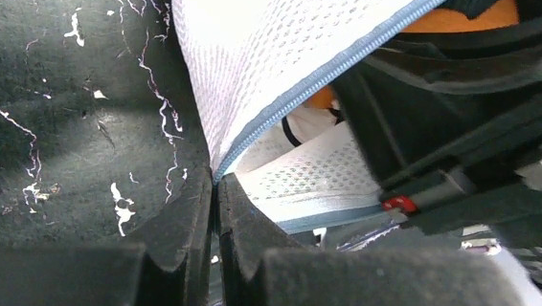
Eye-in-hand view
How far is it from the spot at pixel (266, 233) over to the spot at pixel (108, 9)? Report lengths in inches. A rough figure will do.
They're about 6 inches apart.
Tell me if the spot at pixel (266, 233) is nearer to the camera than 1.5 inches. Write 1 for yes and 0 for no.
0
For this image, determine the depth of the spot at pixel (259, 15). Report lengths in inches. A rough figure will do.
It's roughly 5 inches from the lens.
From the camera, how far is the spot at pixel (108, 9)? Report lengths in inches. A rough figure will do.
The spot at pixel (108, 9) sits about 8 inches away.
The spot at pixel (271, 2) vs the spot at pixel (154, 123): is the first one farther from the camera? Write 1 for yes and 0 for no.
0
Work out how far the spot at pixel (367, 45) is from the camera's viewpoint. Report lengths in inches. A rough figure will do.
Close to 4 inches.
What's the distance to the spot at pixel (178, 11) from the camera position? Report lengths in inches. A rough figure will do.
The camera is 7 inches from the spot at pixel (178, 11).
